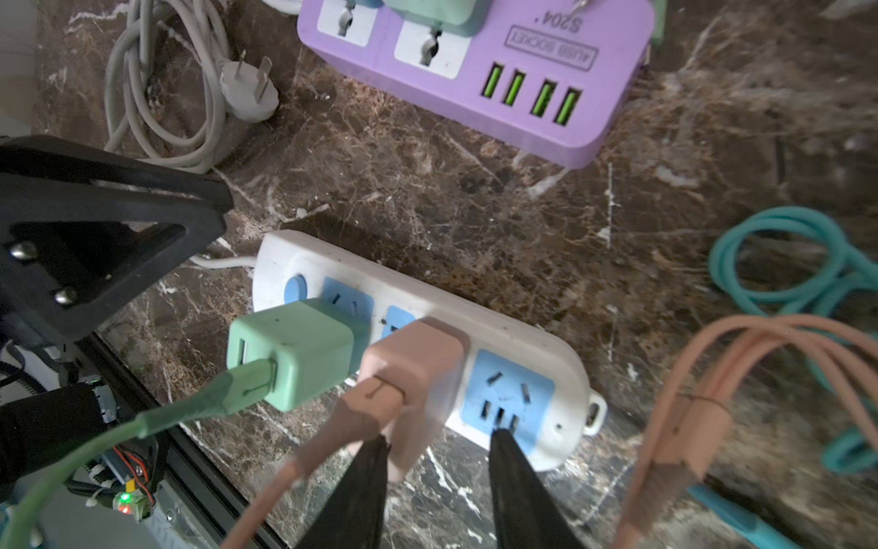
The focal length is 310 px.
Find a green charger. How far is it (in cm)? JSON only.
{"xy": [312, 340], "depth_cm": 12.5}
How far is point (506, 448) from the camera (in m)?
0.083
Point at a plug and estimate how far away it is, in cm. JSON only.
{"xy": [245, 83], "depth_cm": 18.8}
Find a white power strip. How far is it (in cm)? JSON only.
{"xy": [297, 258], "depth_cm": 17.1}
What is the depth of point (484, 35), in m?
0.121
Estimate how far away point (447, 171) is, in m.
0.163
